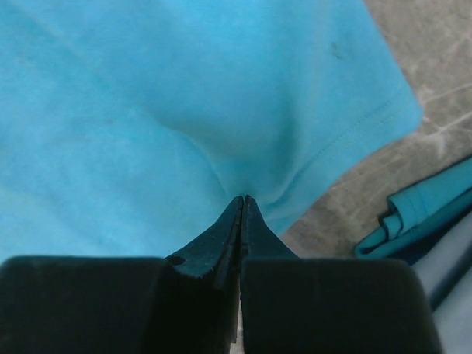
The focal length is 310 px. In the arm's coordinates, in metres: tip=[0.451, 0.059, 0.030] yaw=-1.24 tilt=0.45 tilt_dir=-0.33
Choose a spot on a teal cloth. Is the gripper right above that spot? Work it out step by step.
Teal cloth: at (425, 206)
Going straight down, the gripper lands at: (237, 190)
Error right in the image ≈ 0.116 m
Error up in the image ≈ -0.026 m
Image right, in the arm's axes = (cos(yaw), sin(yaw)) = (cos(-1.24), sin(-1.24)) = (0.325, -0.946)
Image up, in the arm's axes = (-sin(yaw), cos(yaw)) = (0.946, 0.325)
Move = error right × image right + error up × image up = 0.116 × (0.325, -0.946) + (-0.026) × (0.946, 0.325) = (0.013, -0.118) m
New position = tip + move = (0.451, 0.059) + (0.013, -0.118) = (0.464, -0.059) m
Length of the move = √(0.013² + (-0.118)²) = 0.119 m
Lined up (within 0.02 m)? 0.119 ≥ 0.02, so no
